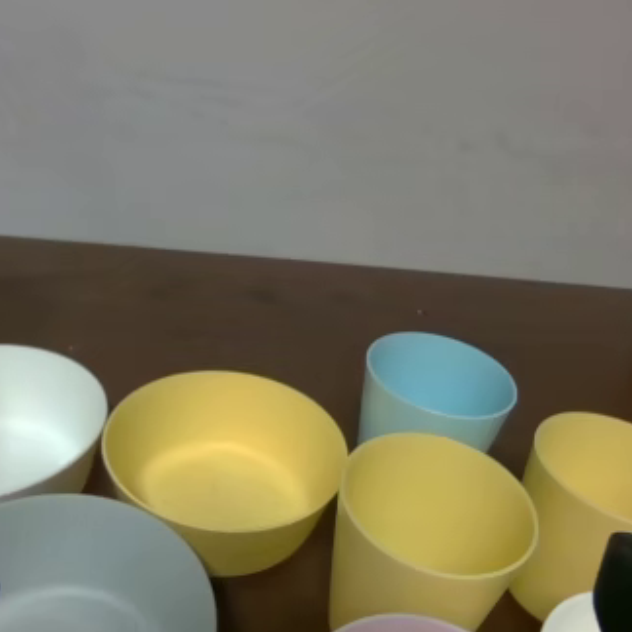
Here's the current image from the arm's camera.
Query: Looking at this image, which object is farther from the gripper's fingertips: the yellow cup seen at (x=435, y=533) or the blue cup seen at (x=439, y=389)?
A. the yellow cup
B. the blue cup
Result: B
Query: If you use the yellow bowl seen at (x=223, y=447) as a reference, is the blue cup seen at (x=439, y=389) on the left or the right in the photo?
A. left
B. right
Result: B
